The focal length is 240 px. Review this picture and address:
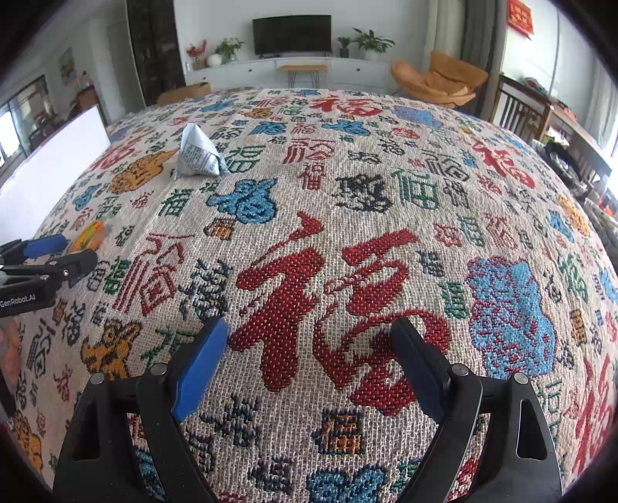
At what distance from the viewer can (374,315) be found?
0.396 feet

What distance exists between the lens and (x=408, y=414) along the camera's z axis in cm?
8.7

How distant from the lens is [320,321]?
12.0 cm

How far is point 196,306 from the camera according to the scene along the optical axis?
12.4 centimetres

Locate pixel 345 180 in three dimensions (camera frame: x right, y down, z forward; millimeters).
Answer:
(33, -63, 190)

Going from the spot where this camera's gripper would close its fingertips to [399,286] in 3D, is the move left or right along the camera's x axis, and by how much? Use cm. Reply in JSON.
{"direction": "right", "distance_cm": 5.4}

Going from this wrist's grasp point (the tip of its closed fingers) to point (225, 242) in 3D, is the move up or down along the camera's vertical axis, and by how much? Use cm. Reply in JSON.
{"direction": "up", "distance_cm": 4.5}

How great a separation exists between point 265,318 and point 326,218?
0.268 feet

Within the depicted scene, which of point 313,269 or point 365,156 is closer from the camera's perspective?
point 313,269

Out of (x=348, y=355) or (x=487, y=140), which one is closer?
(x=348, y=355)

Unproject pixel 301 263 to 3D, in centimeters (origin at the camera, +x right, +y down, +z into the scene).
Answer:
(-0.3, 0.4, 14.2)

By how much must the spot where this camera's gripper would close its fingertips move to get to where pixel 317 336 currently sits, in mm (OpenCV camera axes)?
(5, 3, -15)

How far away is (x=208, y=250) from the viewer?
0.149m

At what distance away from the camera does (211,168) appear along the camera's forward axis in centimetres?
19.2

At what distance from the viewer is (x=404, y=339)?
0.094 metres

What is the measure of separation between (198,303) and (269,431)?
0.079m

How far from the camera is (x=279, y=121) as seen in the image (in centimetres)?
28.8

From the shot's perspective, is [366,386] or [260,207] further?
[260,207]

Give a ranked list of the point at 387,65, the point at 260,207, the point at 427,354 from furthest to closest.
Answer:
1. the point at 387,65
2. the point at 260,207
3. the point at 427,354

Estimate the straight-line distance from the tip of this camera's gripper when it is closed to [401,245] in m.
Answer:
0.078

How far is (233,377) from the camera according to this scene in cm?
10.0

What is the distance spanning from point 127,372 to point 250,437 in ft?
0.256

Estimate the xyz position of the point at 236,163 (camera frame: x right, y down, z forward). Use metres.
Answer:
(-0.069, -0.092, 0.217)

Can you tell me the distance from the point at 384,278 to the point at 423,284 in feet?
0.084

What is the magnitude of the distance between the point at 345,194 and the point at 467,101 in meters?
1.856

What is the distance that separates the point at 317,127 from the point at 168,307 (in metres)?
0.259

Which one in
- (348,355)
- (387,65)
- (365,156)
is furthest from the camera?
(387,65)
